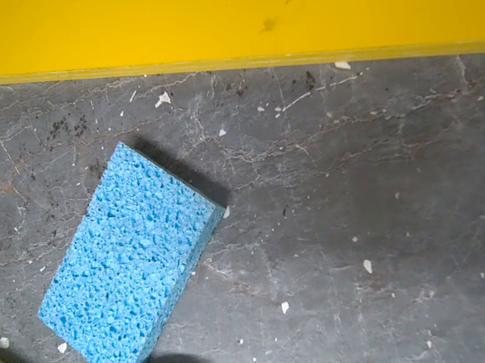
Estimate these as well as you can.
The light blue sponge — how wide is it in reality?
7.8 cm
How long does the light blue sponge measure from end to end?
11.8 cm
